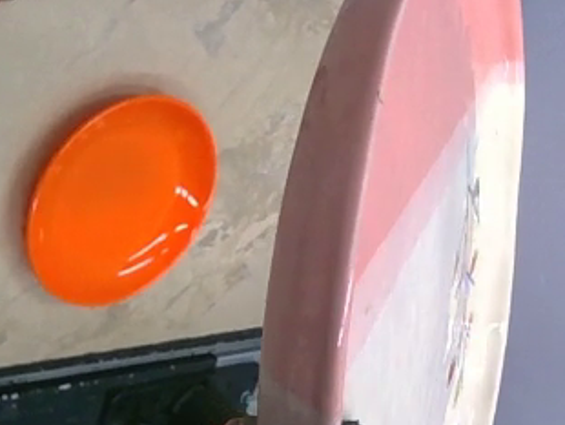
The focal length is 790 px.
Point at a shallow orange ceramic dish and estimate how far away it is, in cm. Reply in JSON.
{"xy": [126, 181], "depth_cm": 51.9}
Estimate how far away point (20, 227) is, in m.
0.48
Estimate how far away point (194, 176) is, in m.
0.56
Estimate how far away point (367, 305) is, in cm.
18.1
